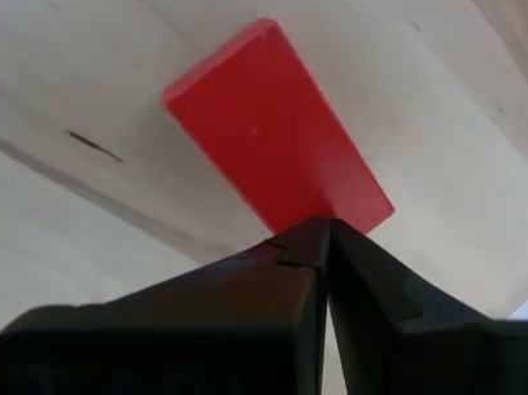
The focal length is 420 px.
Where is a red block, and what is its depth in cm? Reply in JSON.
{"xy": [247, 104], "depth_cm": 9.1}
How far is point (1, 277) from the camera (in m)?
0.103
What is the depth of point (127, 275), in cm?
11.2
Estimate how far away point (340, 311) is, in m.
0.086
